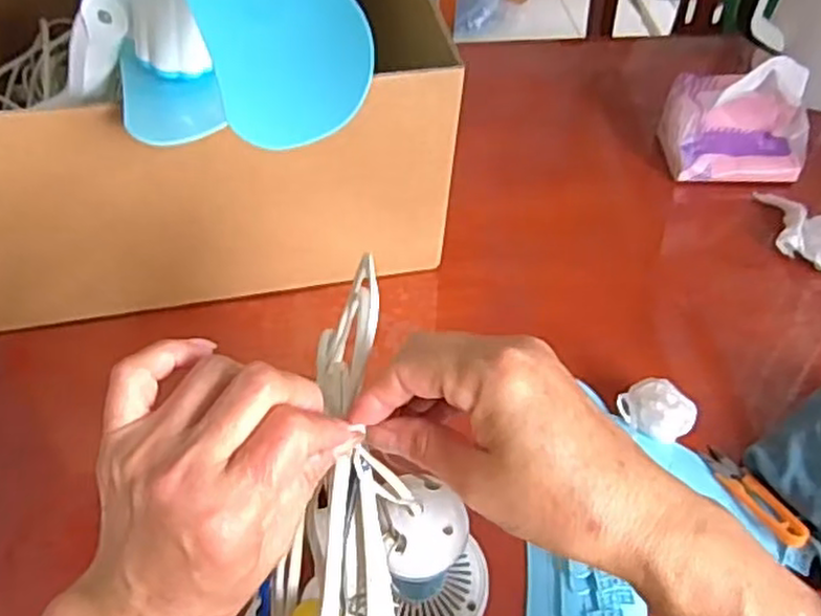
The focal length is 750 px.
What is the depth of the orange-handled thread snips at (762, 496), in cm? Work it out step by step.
Endpoints: (709, 454), (806, 546)
Physical size: about 9.1 cm
Size in pixels = sqrt((806 - 709)^2 + (546 - 454)^2) = 134 px
Depth = focal length * physical size / size in pixels = 750 * 9.1 / 134 = 50.9 cm
